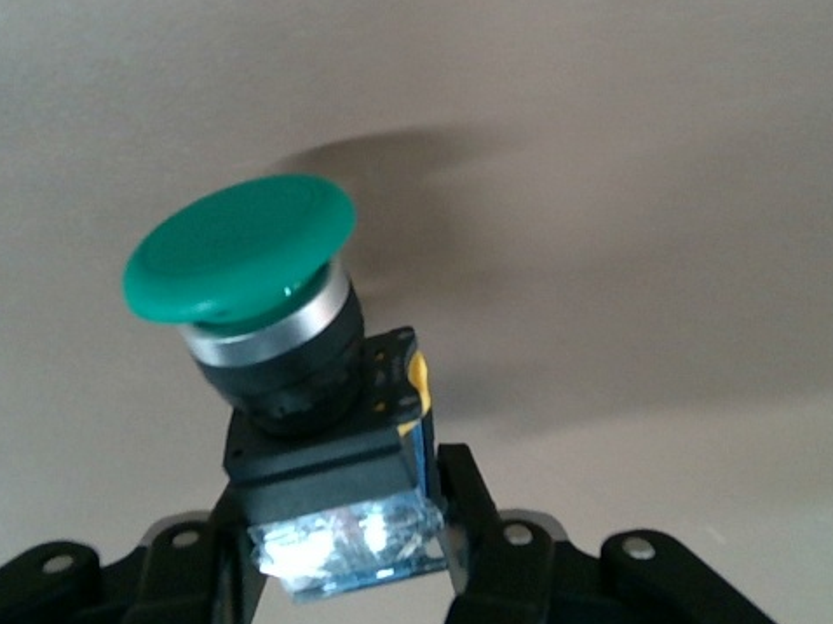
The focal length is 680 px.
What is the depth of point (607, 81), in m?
0.129
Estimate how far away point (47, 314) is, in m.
0.161
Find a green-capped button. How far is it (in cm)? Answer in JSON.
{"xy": [234, 258], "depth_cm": 9.9}
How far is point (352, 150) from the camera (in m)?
0.138
